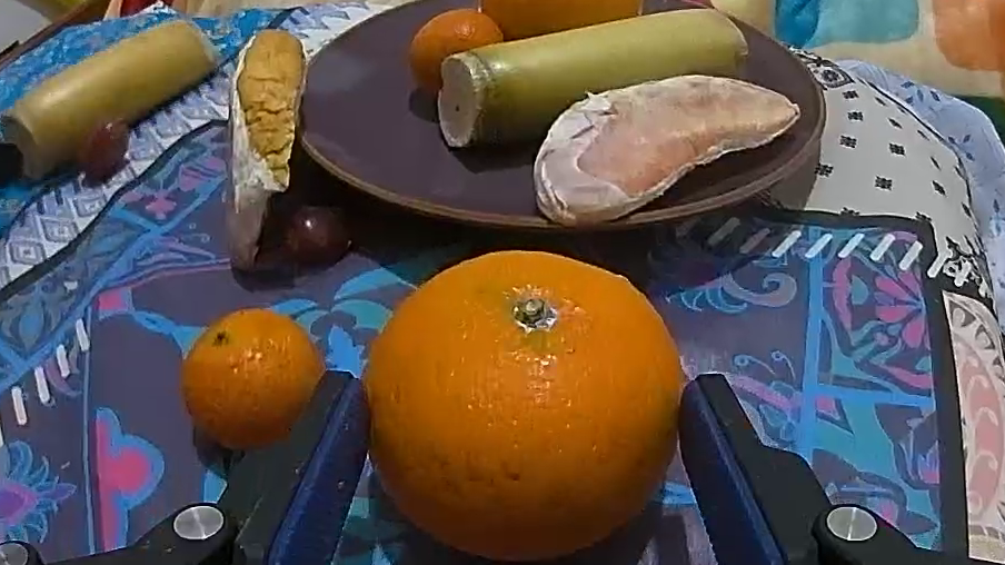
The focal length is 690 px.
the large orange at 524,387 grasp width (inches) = 2.1
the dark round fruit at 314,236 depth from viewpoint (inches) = 7.6
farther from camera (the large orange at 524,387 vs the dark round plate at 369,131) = dark round plate
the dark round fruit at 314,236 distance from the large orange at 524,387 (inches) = 4.2
